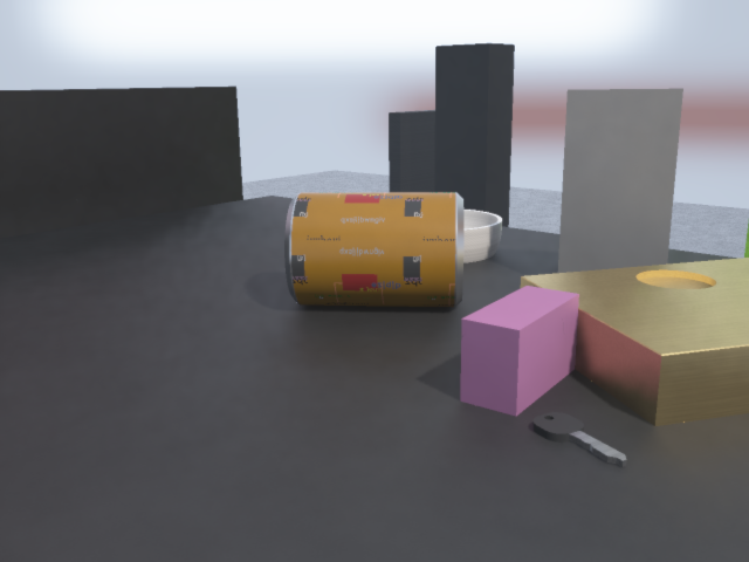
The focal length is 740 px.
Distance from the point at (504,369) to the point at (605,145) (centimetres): 23.1
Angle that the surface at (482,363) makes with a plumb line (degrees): 0
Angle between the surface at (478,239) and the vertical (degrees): 4
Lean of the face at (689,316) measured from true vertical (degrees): 90
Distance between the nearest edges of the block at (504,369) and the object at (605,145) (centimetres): 14.4
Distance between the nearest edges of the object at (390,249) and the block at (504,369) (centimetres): 6.8
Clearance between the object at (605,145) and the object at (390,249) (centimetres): 6.9
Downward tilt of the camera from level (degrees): 15
